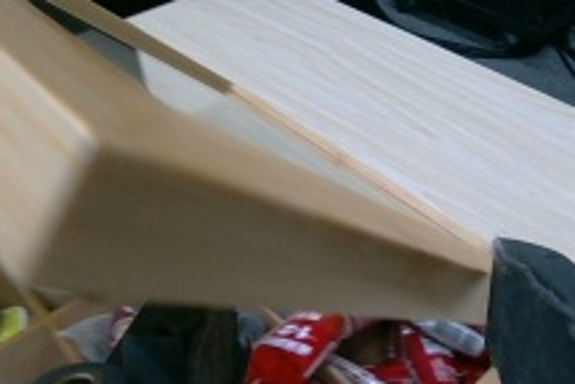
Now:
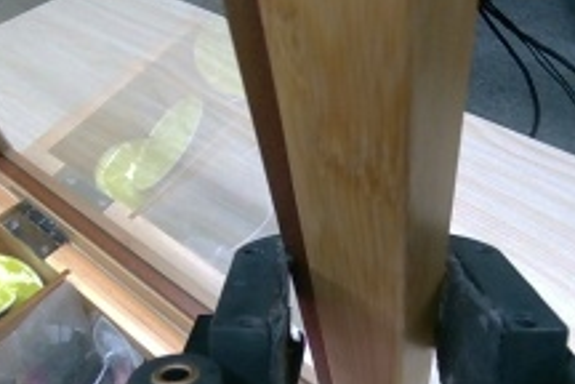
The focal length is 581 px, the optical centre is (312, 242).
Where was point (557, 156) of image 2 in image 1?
out of view
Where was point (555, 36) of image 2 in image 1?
out of view
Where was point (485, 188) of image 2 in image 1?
out of view
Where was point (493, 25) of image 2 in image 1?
[570, 66]
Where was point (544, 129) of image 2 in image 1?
out of view
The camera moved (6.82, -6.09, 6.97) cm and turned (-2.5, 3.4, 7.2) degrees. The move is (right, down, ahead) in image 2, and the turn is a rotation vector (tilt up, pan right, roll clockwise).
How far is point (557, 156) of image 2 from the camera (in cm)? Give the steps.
Match in image 1: out of view, so can't triangulate
Depth ≈ 37.0 cm
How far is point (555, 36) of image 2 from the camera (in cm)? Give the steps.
Match in image 1: out of view, so can't triangulate
Depth ≈ 160.9 cm
